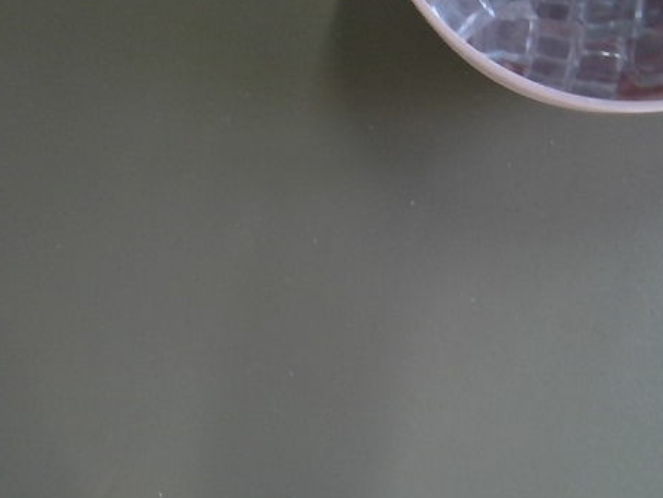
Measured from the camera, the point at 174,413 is 32.8 cm away.
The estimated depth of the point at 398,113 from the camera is 31.1 cm.
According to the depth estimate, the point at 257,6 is 32.2 cm from the camera.
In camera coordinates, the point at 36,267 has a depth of 33.8 cm.
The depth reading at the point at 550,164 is 30.1 cm.
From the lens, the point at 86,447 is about 33.5 cm away.
